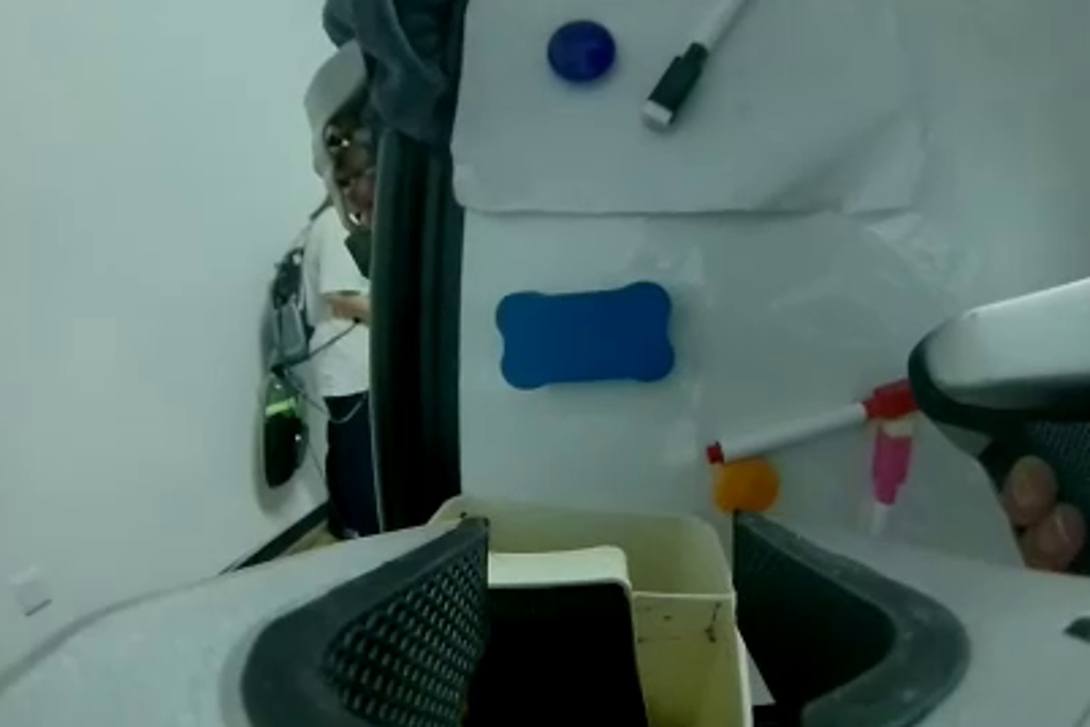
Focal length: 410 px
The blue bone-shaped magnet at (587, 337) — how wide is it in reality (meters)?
0.035
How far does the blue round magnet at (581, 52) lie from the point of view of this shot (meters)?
0.157
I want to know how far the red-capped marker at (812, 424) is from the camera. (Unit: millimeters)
165
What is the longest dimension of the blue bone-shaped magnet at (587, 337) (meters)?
0.066
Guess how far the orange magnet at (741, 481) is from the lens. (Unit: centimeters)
16.6
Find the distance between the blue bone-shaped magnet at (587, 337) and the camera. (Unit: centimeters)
16.0
